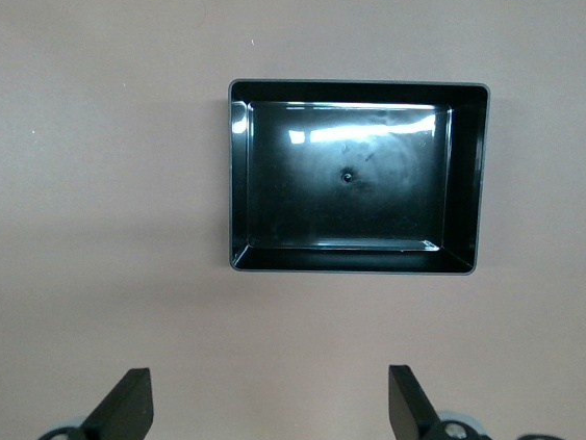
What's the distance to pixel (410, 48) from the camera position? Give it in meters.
0.579 meters

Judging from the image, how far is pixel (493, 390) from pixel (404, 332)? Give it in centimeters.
18.2 centimeters

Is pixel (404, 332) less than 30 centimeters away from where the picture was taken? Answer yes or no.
no

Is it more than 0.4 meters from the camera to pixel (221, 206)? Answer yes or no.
yes

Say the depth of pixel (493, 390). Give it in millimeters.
648 millimeters

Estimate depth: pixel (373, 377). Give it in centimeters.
65.2 centimeters

